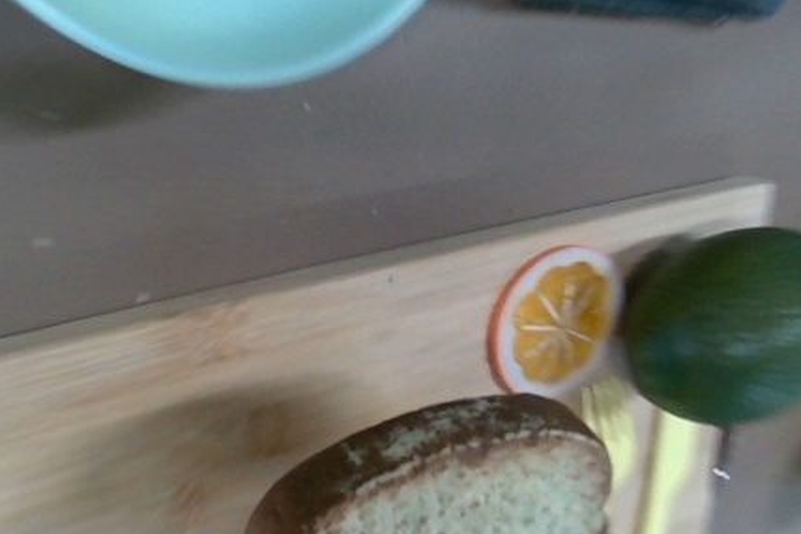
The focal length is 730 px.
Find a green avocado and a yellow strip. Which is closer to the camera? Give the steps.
Green avocado: at (745, 325), depth ≈ 23.0 cm
Yellow strip: at (657, 508), depth ≈ 33.0 cm
Compare the depths: 23.0 < 33.0
Answer: green avocado
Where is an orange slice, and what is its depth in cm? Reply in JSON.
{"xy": [554, 317], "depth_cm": 25.5}
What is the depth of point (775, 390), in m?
0.24
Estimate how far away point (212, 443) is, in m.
0.22
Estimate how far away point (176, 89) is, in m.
0.19
